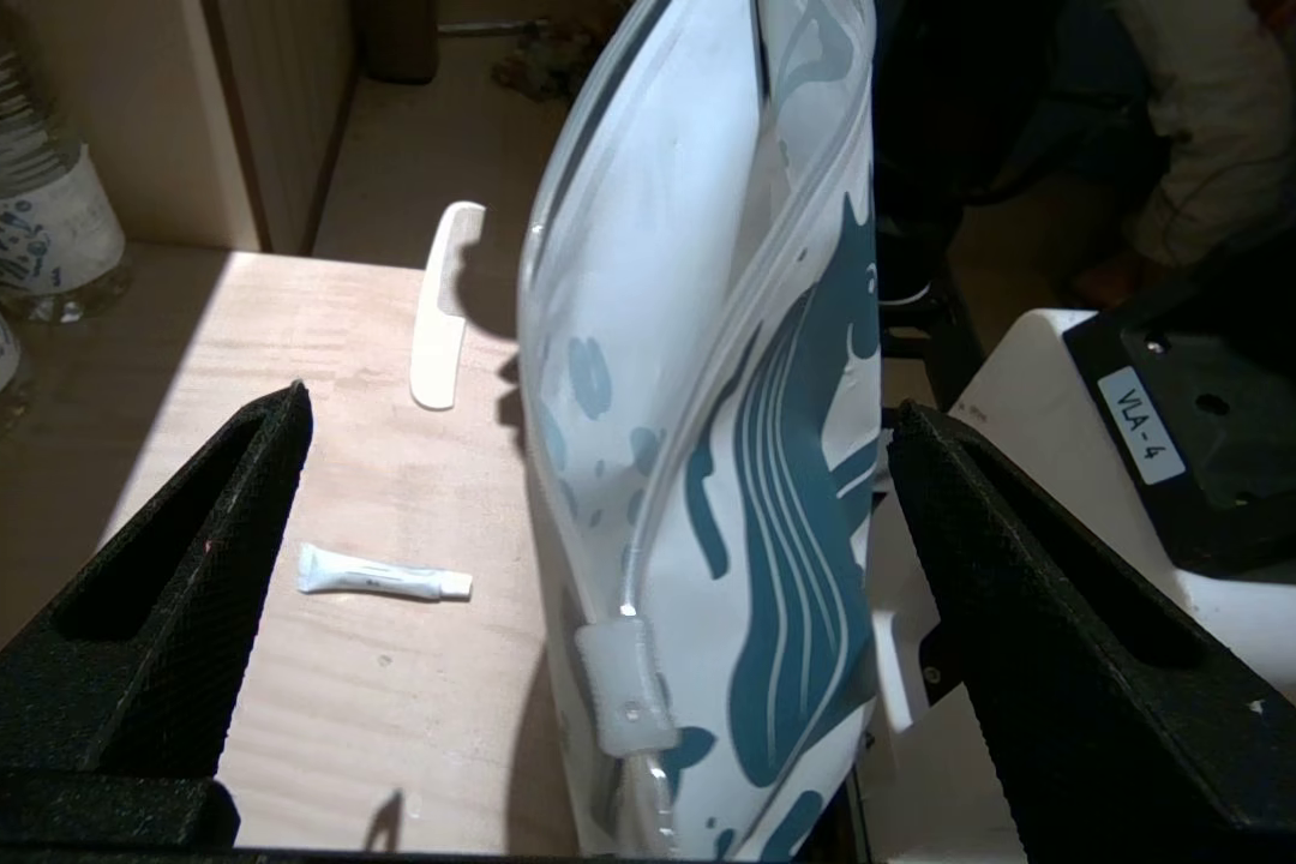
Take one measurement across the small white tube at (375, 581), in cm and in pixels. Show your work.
Actual span: about 7.1 cm
Edges: (298, 566), (466, 599)
Span in the image = sqrt((466 - 298)^2 + (599 - 566)^2) = 171 px
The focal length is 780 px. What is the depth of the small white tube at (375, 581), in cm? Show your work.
Depth = focal length * actual span / span in the image = 780 * 7.1 / 171 = 32.4 cm
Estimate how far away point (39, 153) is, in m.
0.34
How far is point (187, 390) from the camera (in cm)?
38.2
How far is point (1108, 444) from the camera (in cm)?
23.9
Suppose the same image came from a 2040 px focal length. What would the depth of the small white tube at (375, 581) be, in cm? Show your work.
Depth = focal length * actual span / span in the image = 2040 * 7.1 / 171 = 84.7 cm
